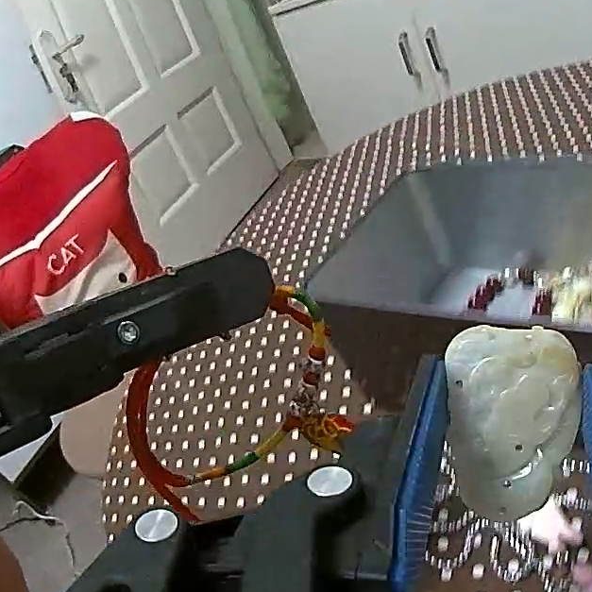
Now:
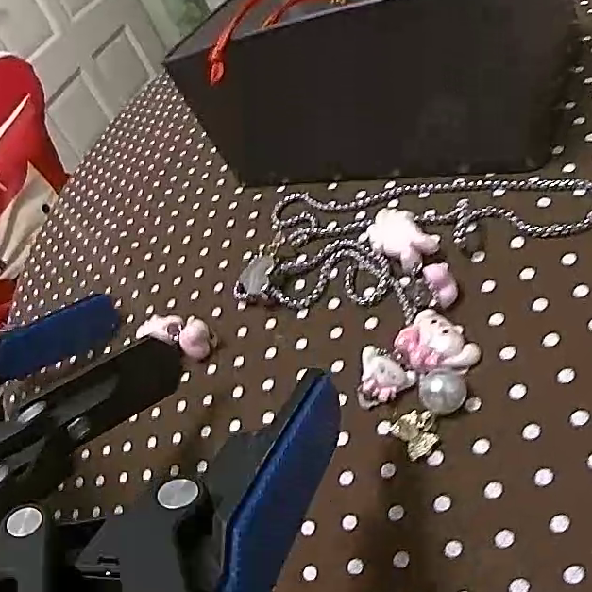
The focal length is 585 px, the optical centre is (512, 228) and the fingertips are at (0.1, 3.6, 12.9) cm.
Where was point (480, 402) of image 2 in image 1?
out of view
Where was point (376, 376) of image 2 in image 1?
out of view
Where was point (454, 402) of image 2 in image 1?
out of view
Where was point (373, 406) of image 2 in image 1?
out of view
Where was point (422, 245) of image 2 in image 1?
[568, 537]
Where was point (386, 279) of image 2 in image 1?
[531, 558]
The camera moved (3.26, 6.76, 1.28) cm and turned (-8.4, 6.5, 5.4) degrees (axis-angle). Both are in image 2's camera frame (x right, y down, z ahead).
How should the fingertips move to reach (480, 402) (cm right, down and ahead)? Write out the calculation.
Match in image 1: out of view, so can't triangulate
Depth by eye ≈ 13.7 cm
Right of the camera = (x - centre x) × depth / focal length = (480 - 512) × 13.7 / 585 = -0.7 cm
Down from the camera = (y - centre y) × depth / focal length = (402 - 228) × 13.7 / 585 = 4.1 cm
From the fingertips = (right, down, depth) - fingertips = (-0.7, 4.1, 13.7) - (0.1, 3.6, 12.9) = (-0.8, 0.5, 0.8) cm
Would the fingertips close on that exact spot? maybe
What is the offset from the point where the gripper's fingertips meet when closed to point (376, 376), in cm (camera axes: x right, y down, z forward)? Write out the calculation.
Match in image 1: out of view, so can't triangulate
Depth by eye ≈ 14.0 cm
Right of the camera ≈ -3.4 cm
Down from the camera ≈ 3.7 cm
From the fingertips = (right, down, depth) - fingertips = (-3.4, 3.7, 14.0) - (0.1, 3.6, 12.9) = (-3.5, 0.1, 1.1) cm
Would the fingertips close on that exact spot? maybe
